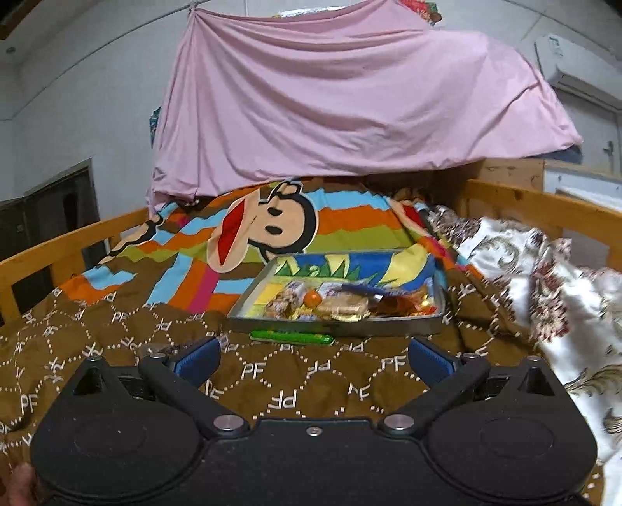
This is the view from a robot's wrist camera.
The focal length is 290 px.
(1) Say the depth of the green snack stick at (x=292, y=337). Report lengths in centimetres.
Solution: 43.0
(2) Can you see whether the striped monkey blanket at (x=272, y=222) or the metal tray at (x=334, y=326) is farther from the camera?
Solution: striped monkey blanket
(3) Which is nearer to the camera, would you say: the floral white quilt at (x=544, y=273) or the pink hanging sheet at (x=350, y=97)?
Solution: floral white quilt
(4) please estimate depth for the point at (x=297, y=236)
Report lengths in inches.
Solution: 29.0
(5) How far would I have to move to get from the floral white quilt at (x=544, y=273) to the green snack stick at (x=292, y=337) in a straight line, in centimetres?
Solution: 37.7
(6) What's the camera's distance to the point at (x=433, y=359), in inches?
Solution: 4.0
